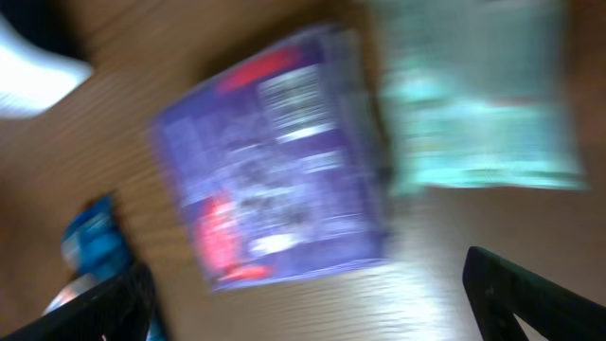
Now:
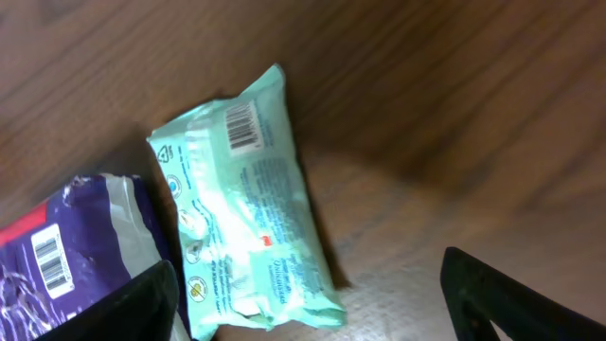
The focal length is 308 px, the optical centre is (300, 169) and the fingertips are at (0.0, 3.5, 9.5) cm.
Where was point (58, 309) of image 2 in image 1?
[312, 146]
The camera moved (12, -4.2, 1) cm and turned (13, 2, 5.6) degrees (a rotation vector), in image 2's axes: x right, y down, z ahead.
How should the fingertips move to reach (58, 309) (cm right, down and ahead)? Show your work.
Match in image 1: (312, 146)
Lens distortion: small
Without the rotation = (312, 146) rotated by (-13, -2, -5.6) degrees = (302, 216)
Disparity in x = 302 − 58 = 244 px
Pixels from centre = 302 − 300 = 2 px
Depth = (focal length × move right − pixels from centre × move ahead) / disparity = (308 × 12 − 2 × 1) / 244 = (3696 − 2) / 244 = 3694 / 244 = 15.1 cm
Right of the camera ≈ -12.0 cm
Down from the camera ≈ 7.0 cm
Offset = (right, down, depth) − fingertips = (-12.0, 7.0, 15.1) − (0.0, 3.5, 9.5) = (-12.0, 3.5, 5.6) cm
If I closed now, would that point be between the fingertips? no
